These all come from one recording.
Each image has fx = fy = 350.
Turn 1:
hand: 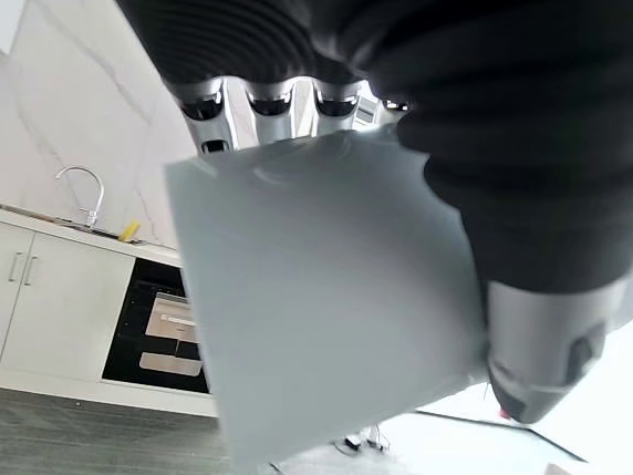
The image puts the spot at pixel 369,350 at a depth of 3.1 inches.
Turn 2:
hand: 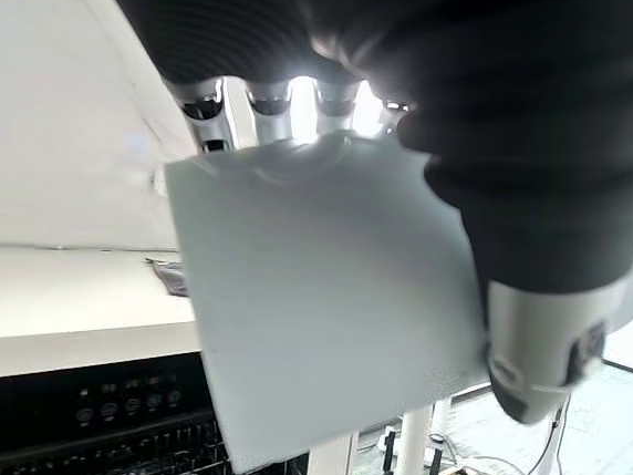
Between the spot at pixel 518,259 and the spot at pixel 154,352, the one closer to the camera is the spot at pixel 518,259.
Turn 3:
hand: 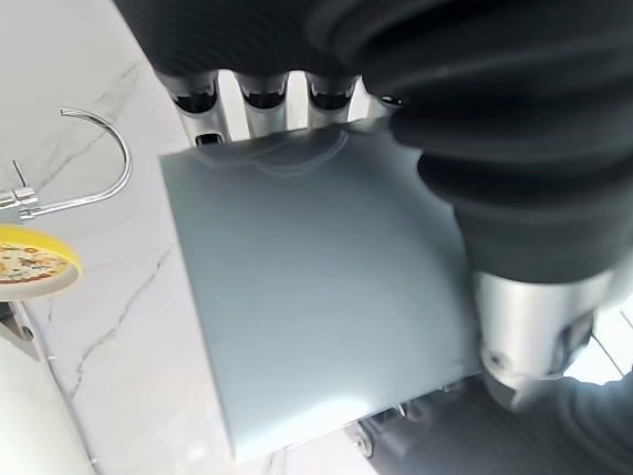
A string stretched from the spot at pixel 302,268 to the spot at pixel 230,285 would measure 0.7 inches.
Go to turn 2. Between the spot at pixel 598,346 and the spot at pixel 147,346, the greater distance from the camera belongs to the spot at pixel 147,346.
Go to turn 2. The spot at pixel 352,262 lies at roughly 3.5 inches from the camera.
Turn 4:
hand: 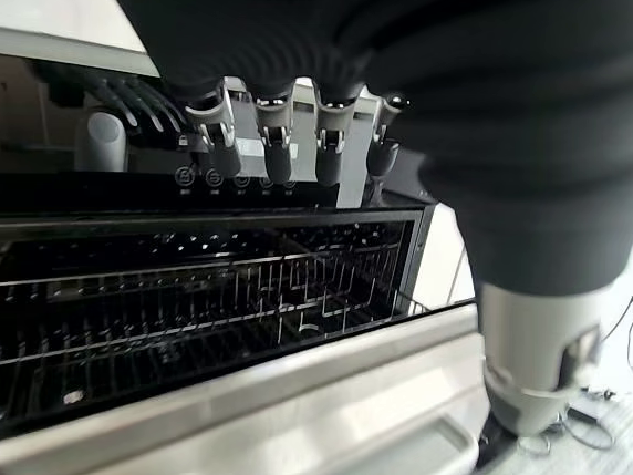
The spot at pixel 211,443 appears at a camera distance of 5.5 inches.
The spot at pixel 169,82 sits 3.6 inches from the camera.
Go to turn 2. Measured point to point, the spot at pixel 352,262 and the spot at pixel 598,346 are 2.2 inches apart.
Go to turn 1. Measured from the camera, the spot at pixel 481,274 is 2.8 inches away.
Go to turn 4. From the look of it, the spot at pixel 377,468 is 7.2 inches from the camera.
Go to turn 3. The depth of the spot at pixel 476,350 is 3.3 inches.
